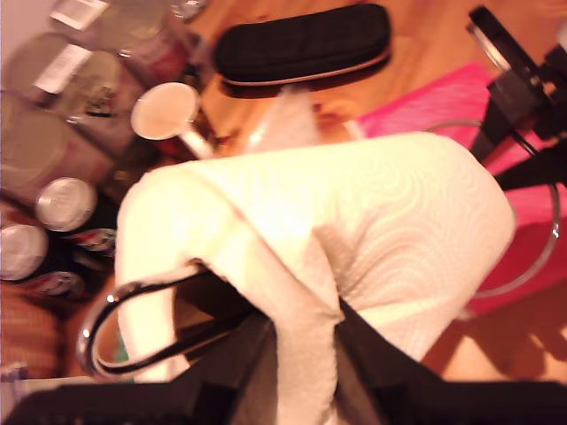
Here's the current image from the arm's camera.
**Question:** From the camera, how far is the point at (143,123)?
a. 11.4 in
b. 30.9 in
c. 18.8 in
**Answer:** c

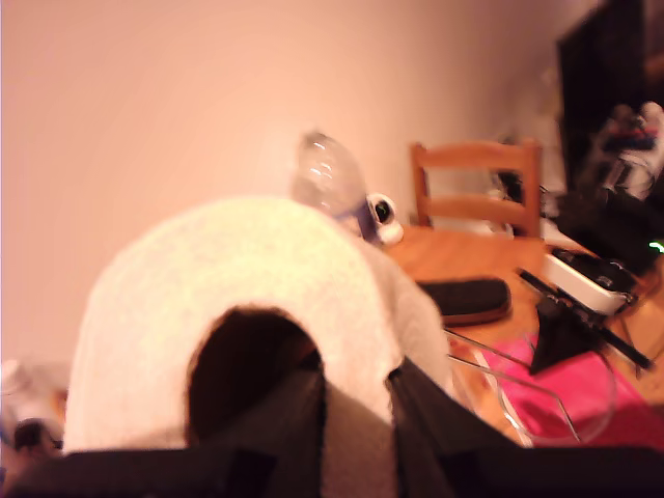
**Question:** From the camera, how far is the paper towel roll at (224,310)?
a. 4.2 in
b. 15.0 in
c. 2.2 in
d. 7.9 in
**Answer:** a

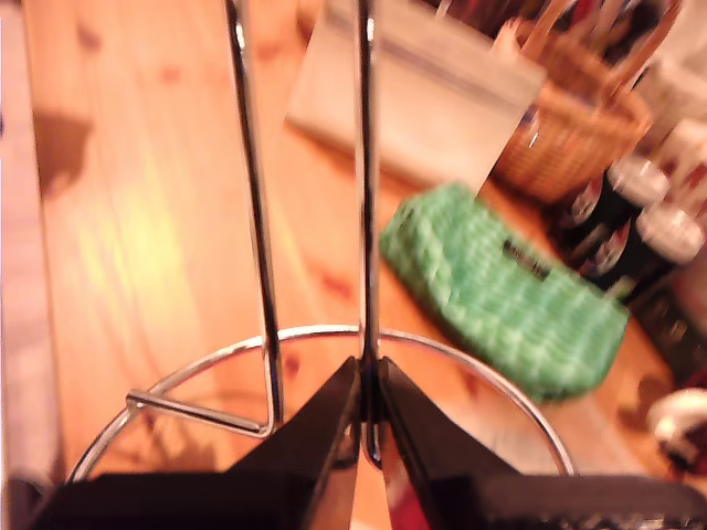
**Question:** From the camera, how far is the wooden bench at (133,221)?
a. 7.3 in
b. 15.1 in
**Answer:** b

